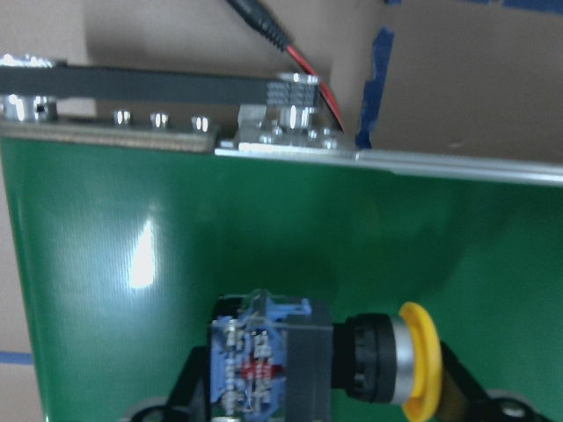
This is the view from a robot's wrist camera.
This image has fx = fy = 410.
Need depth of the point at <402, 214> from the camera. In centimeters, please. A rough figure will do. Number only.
16

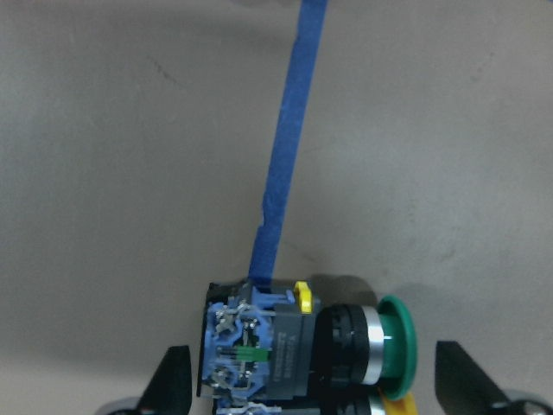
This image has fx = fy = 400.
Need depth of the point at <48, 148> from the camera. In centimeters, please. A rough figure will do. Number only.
15

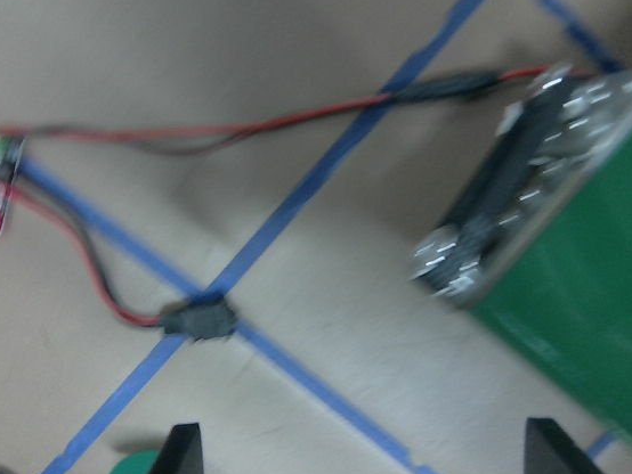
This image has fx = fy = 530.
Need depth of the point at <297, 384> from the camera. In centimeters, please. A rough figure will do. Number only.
30

